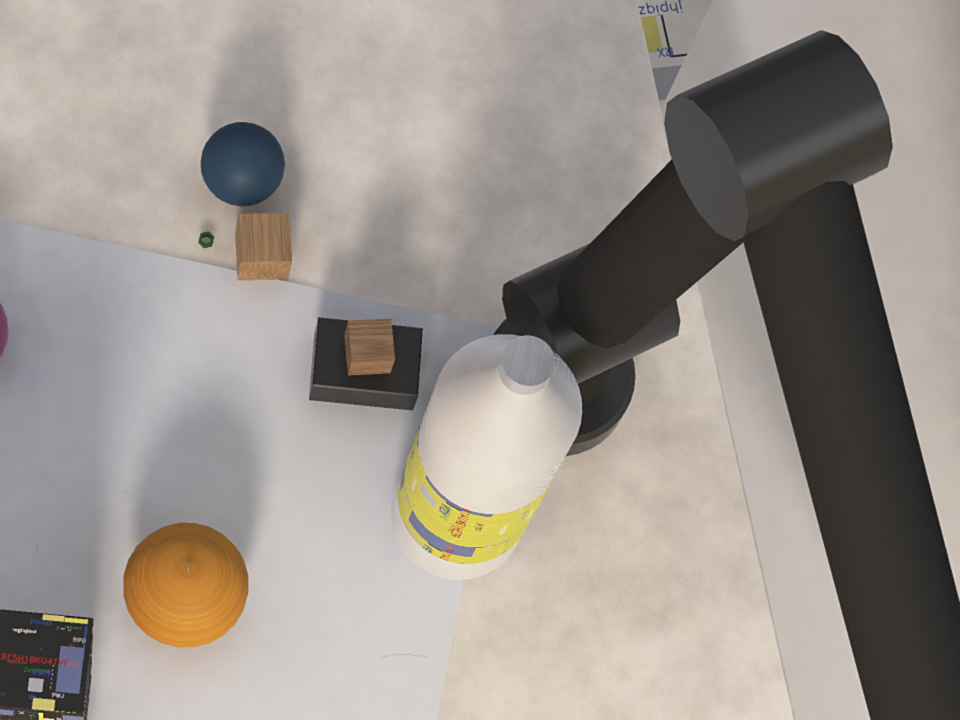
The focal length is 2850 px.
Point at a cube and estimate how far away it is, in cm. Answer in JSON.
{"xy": [263, 246], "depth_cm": 189.2}
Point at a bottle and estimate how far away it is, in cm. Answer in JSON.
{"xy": [485, 454], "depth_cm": 164.4}
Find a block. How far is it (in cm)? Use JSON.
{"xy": [367, 386], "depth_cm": 187.3}
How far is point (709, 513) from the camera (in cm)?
191.1
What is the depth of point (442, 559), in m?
1.83
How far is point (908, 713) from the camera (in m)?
1.46
